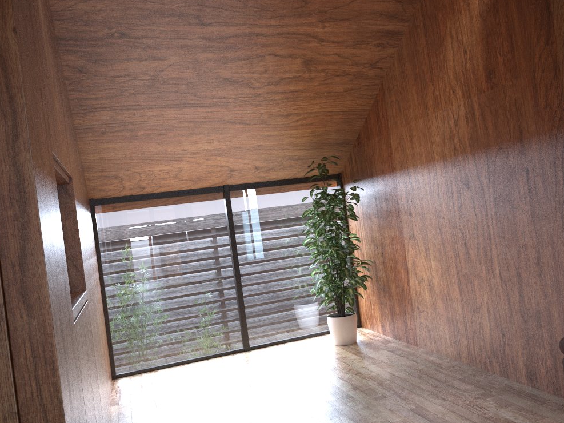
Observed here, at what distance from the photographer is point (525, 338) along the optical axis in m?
2.95

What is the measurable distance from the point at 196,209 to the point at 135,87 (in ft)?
4.78

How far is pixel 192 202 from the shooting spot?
4665 millimetres

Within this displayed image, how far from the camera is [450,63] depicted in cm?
330

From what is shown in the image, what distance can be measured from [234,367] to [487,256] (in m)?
2.24

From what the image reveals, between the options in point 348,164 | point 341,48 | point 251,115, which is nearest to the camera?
point 341,48

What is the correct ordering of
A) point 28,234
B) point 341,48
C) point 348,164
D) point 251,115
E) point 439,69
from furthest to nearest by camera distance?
point 348,164 > point 251,115 > point 341,48 > point 439,69 > point 28,234

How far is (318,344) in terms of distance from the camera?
459 centimetres

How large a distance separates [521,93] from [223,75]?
196cm

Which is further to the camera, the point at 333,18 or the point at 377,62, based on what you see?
the point at 377,62

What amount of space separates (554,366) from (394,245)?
1.69m

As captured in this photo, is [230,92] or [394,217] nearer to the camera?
[230,92]

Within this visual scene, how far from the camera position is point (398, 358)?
3.85 metres

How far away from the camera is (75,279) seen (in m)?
2.84

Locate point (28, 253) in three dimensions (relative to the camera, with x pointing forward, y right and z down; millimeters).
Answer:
(1494, -743, 123)

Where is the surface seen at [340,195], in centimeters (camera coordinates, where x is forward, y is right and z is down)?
(454, 52, -15)

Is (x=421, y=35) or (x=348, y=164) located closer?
(x=421, y=35)

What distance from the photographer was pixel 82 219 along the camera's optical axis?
128 inches

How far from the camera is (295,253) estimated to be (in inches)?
194

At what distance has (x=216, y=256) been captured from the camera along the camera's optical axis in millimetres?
4701

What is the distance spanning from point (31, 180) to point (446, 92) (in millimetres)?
2715

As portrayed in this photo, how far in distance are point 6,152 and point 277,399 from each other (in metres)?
2.43

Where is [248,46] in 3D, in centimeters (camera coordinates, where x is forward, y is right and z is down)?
(347, -23, -113)
